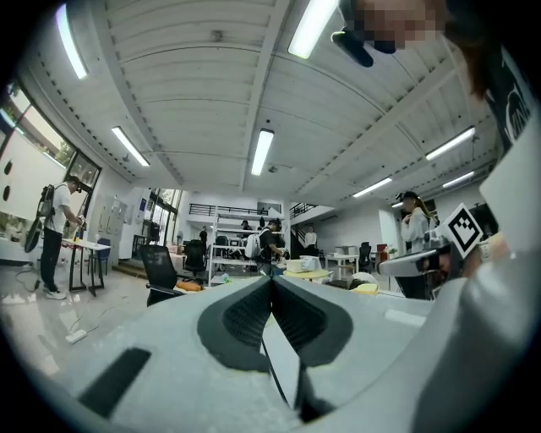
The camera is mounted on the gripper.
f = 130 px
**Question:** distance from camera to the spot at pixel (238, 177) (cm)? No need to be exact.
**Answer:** 341 cm

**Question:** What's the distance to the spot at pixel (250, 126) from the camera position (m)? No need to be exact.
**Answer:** 1.66 m

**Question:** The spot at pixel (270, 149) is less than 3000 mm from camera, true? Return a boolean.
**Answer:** True

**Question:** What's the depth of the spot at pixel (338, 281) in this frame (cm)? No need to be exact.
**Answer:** 199 cm

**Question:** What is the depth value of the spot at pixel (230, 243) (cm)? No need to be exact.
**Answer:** 318 cm

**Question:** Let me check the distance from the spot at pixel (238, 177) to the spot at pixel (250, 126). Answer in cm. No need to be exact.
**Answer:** 186 cm

